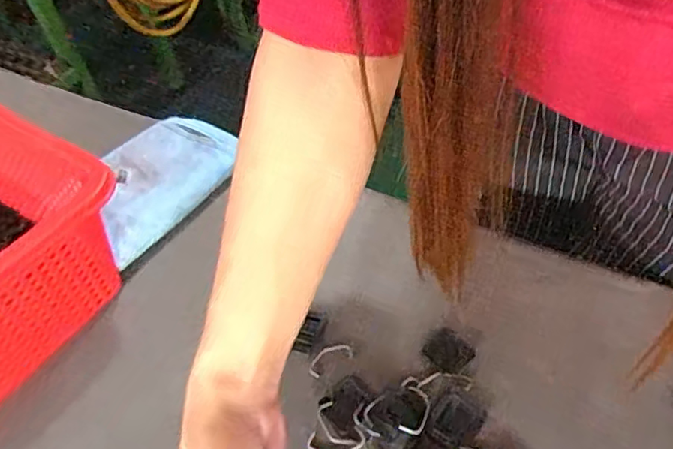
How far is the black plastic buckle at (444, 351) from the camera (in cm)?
43.9
